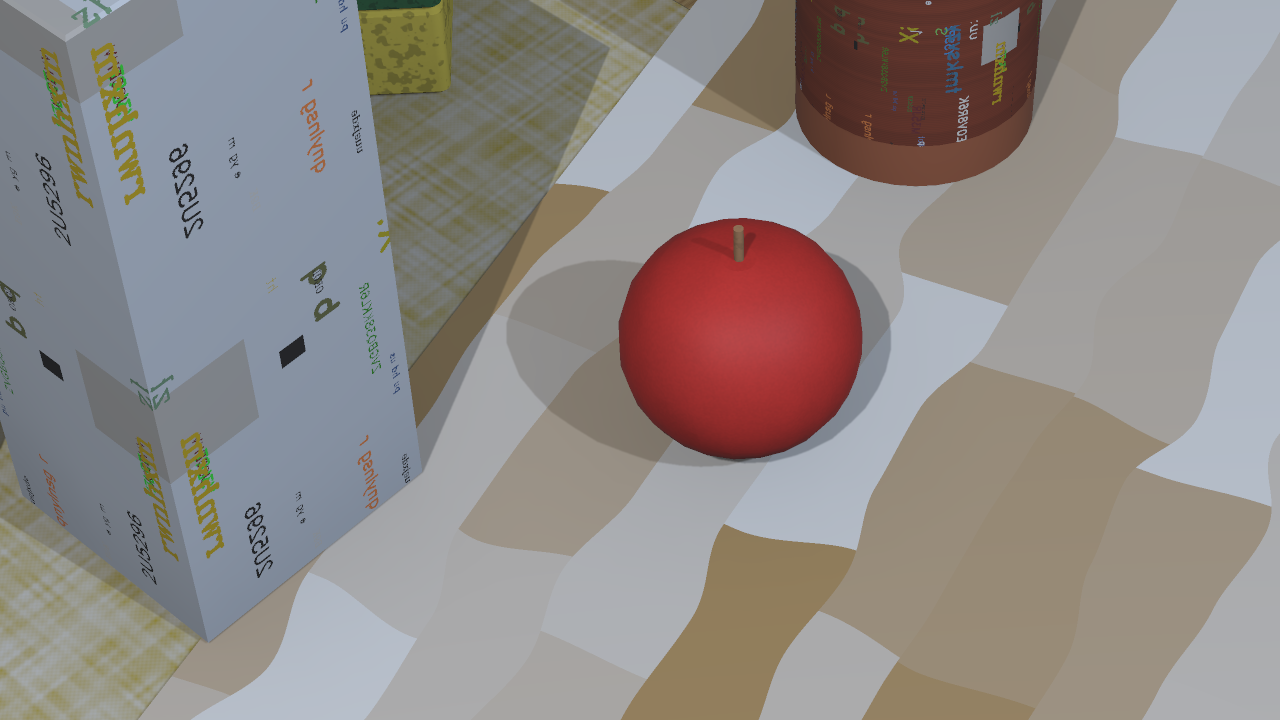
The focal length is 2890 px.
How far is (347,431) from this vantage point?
697mm

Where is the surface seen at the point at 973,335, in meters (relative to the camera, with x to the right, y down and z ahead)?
(0.088, -0.006, 0.758)

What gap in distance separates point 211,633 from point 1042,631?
20.0 cm

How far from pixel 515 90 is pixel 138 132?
256 millimetres

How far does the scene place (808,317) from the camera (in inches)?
27.42

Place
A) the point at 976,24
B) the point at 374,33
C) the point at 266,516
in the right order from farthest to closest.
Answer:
the point at 374,33
the point at 976,24
the point at 266,516

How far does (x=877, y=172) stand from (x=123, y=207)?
0.873 ft

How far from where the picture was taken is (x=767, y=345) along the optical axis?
69.2 cm

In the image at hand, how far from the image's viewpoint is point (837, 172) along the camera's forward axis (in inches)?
31.58

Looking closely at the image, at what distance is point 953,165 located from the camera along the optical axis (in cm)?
79.3

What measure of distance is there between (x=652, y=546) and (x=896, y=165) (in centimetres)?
14.4

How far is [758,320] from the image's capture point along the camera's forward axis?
2.272 ft

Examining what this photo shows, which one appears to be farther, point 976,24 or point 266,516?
point 976,24

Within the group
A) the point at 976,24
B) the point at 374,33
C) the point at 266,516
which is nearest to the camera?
the point at 266,516

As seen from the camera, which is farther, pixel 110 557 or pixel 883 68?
pixel 883 68

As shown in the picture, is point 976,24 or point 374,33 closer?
point 976,24

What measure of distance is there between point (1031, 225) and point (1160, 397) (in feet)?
0.228

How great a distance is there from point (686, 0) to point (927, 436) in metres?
1.547

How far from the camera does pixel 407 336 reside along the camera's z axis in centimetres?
76.6

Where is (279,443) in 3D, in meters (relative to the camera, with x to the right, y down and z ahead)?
(-0.085, 0.020, 0.678)

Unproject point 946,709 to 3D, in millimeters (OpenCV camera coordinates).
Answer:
(72, 82, 676)

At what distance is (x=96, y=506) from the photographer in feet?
2.286

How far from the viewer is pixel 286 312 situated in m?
0.655
